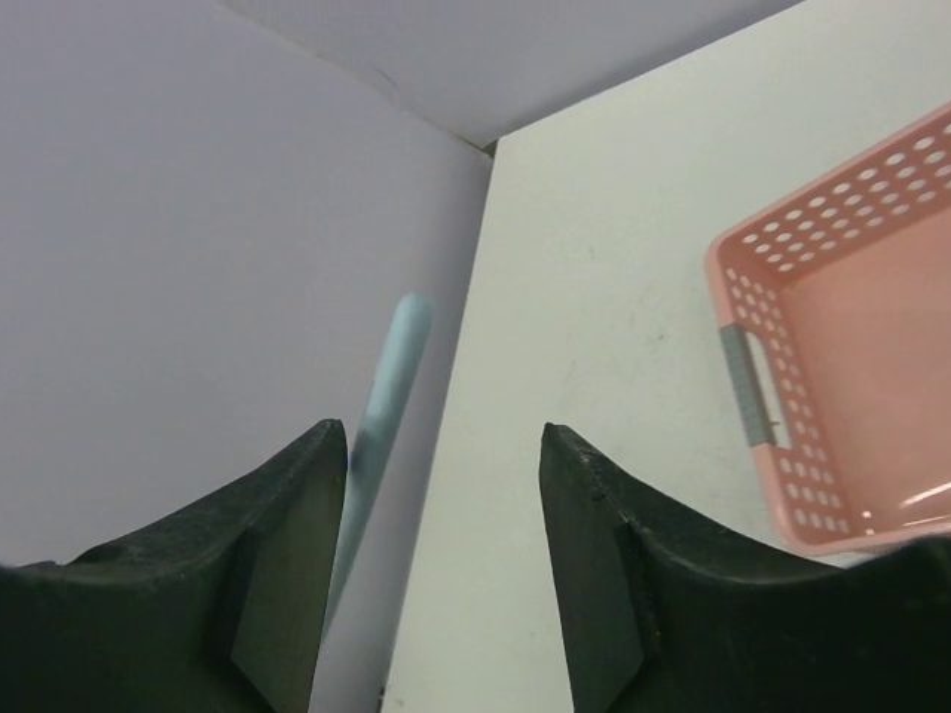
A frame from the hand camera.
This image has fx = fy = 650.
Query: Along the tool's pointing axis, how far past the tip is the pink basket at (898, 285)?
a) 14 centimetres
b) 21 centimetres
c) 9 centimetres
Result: b
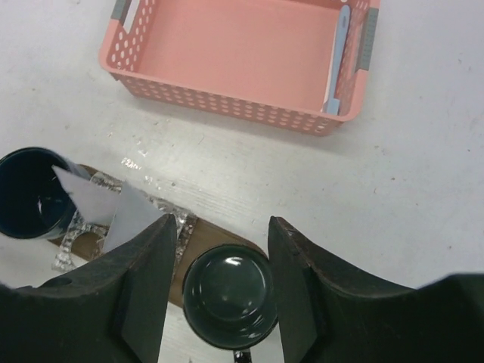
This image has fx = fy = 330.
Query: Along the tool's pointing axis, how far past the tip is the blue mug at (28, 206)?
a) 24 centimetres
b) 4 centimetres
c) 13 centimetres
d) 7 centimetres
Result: c
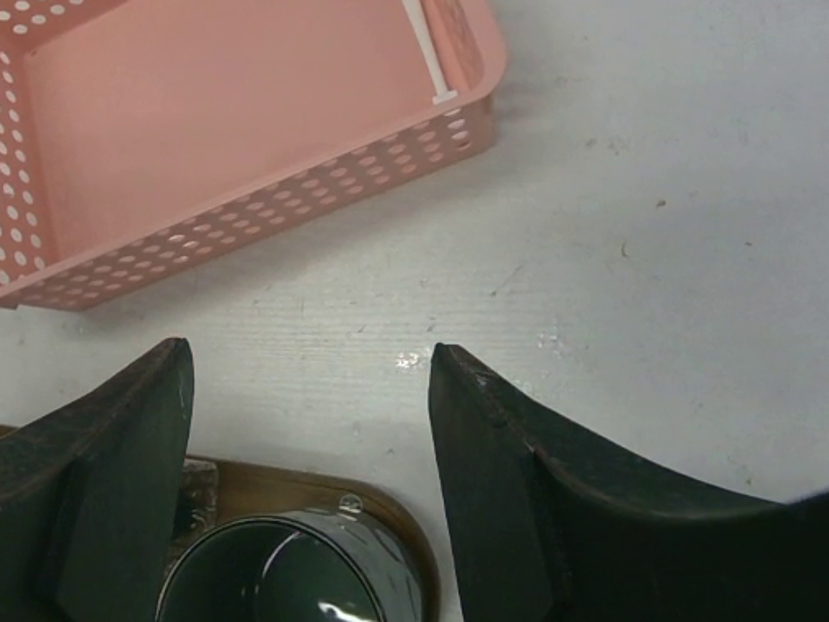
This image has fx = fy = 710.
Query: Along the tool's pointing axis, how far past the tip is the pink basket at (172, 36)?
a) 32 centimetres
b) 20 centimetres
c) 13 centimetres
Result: a
